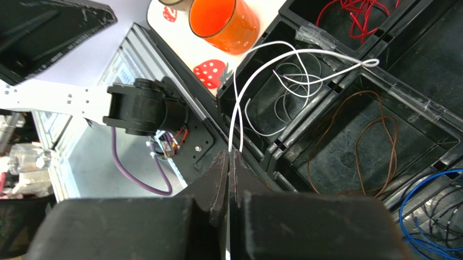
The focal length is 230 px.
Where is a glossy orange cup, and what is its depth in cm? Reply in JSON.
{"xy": [230, 24], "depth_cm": 33.2}
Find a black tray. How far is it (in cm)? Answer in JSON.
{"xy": [429, 147], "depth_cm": 26.4}
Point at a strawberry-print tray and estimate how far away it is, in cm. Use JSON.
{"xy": [212, 64], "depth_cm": 44.7}
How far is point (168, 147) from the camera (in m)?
0.485
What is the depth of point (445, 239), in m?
0.250
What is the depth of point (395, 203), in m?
0.216
